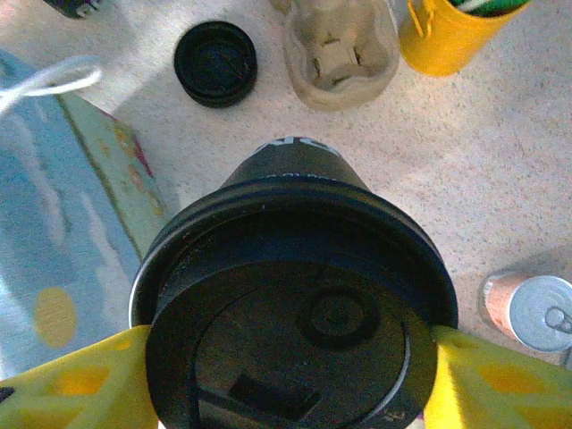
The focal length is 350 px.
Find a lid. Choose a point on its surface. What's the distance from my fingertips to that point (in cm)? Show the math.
Where the fingertips would meet: at (292, 348), depth: about 9.3 cm
Lid: at (215, 54), depth: about 39.2 cm
Forward = object depth - fingertip depth = 39.2 - 9.3 = 29.9 cm
Right of the fingertips: about -8.2 cm
Down from the fingertips: about -22.0 cm
Total distance = sqrt(forward^2 + right^2 + down^2) = sqrt(29.9^2 + (-8.2)^2 + (-22.0)^2) = 38.0 cm
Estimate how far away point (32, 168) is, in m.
0.200
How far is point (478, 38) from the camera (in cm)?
33.2
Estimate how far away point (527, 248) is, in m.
0.402
